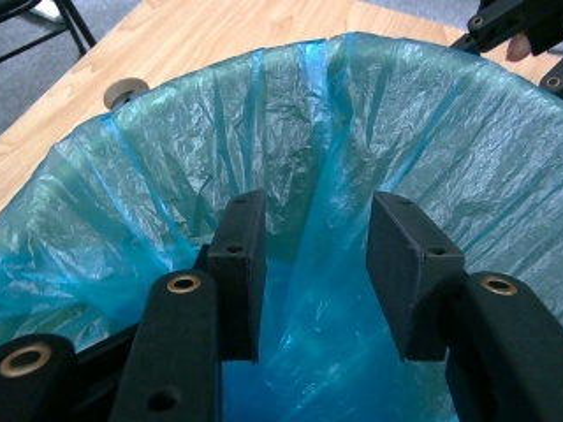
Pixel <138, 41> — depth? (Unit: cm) 44.7 cm.
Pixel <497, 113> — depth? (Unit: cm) 12.0 cm.
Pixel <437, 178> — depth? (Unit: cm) 12.3 cm.
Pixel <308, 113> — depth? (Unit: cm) 13.1 cm.
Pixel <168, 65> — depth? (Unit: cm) 42.6 cm.
